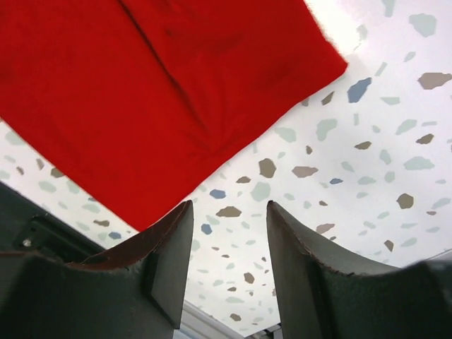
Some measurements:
How far do the fingertips need to slide left or right to match up with the red cloth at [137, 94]? 78 mm left
Along the approach direction, how far must the gripper still advance to reach the red cloth? approximately 118 mm
